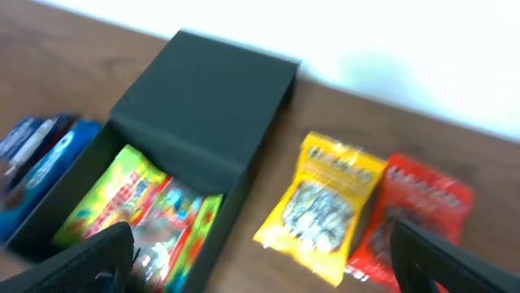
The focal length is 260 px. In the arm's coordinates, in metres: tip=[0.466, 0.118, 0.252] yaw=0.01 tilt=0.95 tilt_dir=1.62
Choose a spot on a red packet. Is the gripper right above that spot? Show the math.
Red packet: at (425, 198)
Where the gripper would land: (269, 279)
Offset right in the image ≈ 0.197 m
Offset up in the image ≈ 0.091 m
Image right, in the arm's axes = (cos(yaw), sin(yaw)) = (cos(0.01), sin(0.01)) = (1.000, 0.010)
Image up, in the arm's axes = (-sin(yaw), cos(yaw)) = (-0.010, 1.000)
Move = offset right × image right + offset up × image up = 0.197 × (1.000, 0.010) + 0.091 × (-0.010, 1.000) = (0.196, 0.093) m
Goal = tip + move = (0.466, 0.118) + (0.196, 0.093) = (0.662, 0.211) m
Length of the move = √(0.196² + 0.093²) = 0.217 m
Lined up (within 0.02 m)? 0.217 ≥ 0.02, so no
